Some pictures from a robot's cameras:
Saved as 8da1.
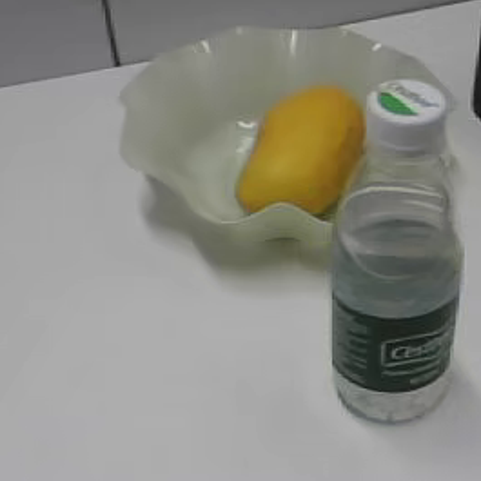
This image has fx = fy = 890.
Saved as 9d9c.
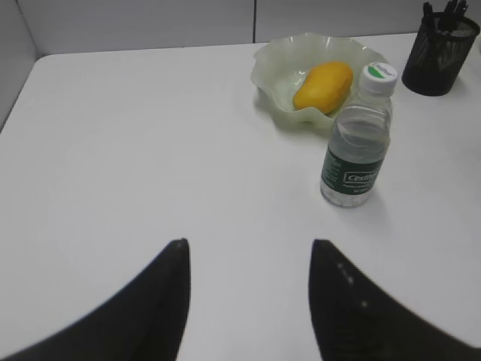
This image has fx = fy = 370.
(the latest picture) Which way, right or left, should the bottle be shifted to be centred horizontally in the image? left
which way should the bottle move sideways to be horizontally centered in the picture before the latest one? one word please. left
